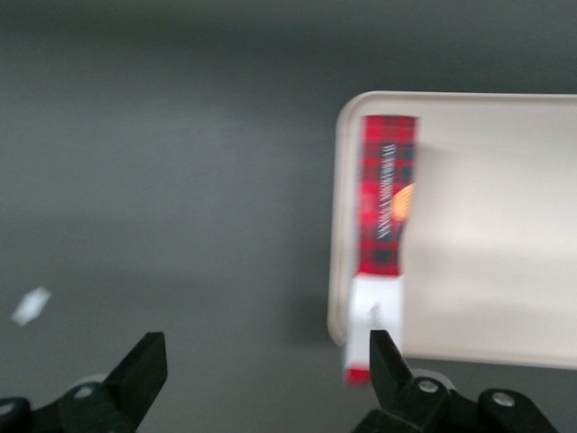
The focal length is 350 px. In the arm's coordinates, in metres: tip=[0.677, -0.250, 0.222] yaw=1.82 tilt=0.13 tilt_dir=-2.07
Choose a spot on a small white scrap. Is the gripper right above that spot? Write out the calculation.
Small white scrap: pixel (32, 302)
Going straight down, the gripper lands at: (297, 254)
Error right in the image: about -0.317 m
Error up in the image: about -0.060 m
Image right, in the arm's axes = (cos(yaw), sin(yaw)) = (cos(1.82), sin(1.82)) = (-0.247, 0.969)
Image up, in the arm's axes = (-sin(yaw), cos(yaw)) = (-0.969, -0.247)
Move = error right * image right + error up * image up = -0.317 * (-0.247, 0.969) + (-0.060) * (-0.969, -0.247) = (0.136, -0.292) m
Goal = tip + move = (0.677, -0.250) + (0.136, -0.292) = (0.813, -0.542) m
Distance to move = sqrt(0.136^2 + (-0.292)^2) = 0.322 m
Lined up (within 0.02 m)? 0.322 >= 0.02, so no
